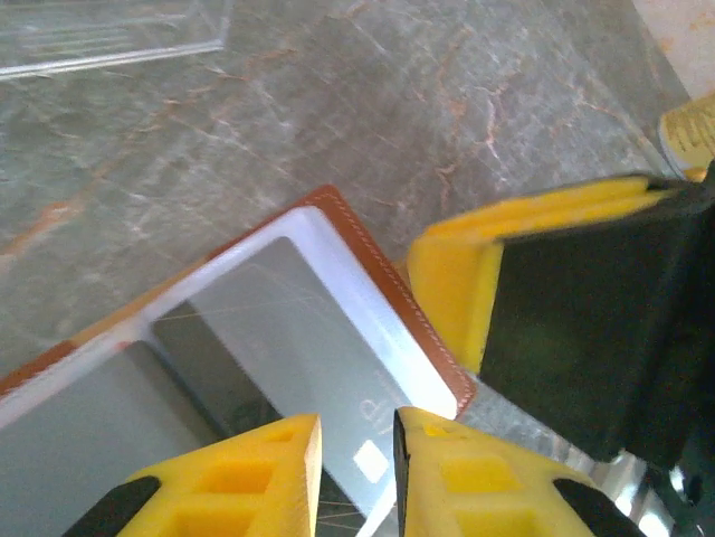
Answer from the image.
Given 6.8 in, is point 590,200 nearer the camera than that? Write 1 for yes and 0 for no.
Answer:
1
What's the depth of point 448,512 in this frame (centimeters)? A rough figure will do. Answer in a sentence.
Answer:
Measured from the camera, point 448,512 is 6 cm away.
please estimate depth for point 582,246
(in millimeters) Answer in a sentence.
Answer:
The camera sees point 582,246 at a depth of 88 mm.
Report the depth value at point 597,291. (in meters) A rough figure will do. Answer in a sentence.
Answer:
Along the camera's viewing axis, point 597,291 is 0.09 m out.
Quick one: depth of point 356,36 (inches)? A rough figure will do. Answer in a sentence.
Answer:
Point 356,36 is at a depth of 8 in.
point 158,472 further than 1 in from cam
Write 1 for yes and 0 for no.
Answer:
1
